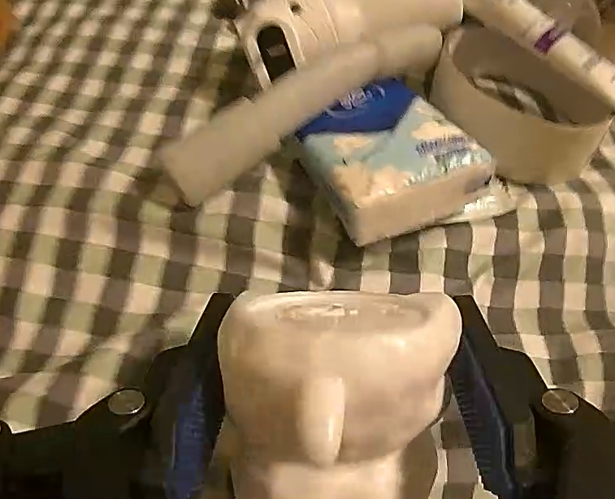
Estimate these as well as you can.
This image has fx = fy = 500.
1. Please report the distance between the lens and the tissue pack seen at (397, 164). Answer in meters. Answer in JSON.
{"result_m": 0.151}
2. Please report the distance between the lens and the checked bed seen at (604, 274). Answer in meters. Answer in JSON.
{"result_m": 0.159}
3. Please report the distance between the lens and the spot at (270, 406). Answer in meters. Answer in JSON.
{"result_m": 0.086}
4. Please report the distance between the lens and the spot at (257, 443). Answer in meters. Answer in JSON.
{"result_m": 0.091}
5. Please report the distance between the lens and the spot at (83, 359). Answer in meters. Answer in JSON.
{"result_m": 0.131}
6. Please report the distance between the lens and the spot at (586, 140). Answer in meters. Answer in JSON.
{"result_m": 0.168}
